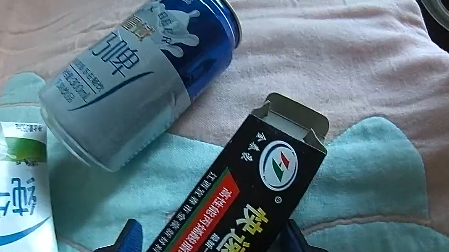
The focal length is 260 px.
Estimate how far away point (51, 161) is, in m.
0.164
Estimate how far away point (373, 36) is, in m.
0.149
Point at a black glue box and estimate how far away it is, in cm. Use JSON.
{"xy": [231, 217], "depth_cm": 10.9}
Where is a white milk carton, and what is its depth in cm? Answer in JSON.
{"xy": [3, 205], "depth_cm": 10.1}
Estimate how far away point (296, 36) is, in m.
0.165
